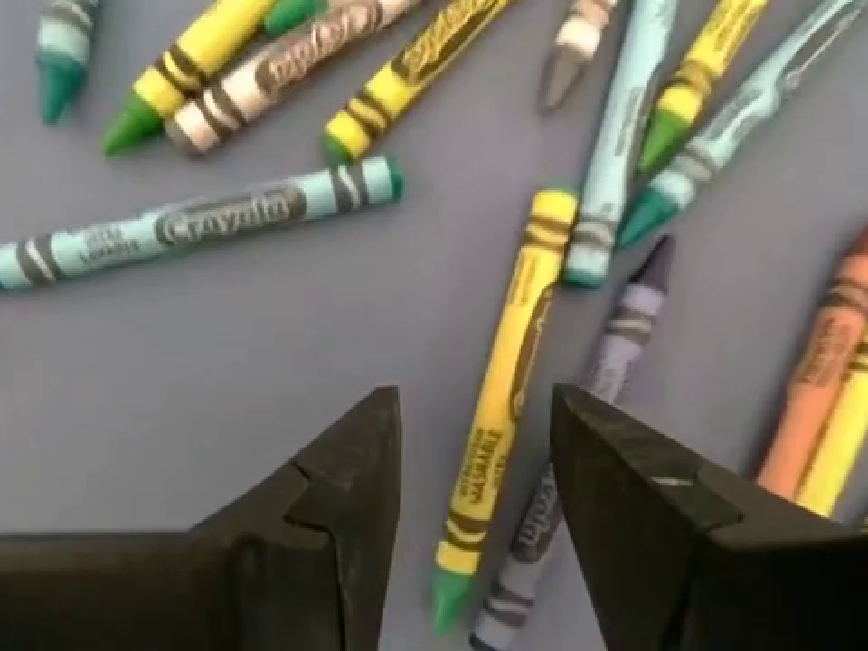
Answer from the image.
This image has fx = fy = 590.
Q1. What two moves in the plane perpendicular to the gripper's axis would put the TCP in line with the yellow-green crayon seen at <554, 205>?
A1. right by 1.6 cm and up by 3.6 cm

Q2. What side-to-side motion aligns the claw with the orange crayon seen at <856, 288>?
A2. right by 7.9 cm

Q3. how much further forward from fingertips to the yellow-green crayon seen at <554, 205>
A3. approx. 2.1 cm

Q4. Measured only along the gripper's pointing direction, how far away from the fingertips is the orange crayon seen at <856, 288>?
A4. approx. 1.9 cm

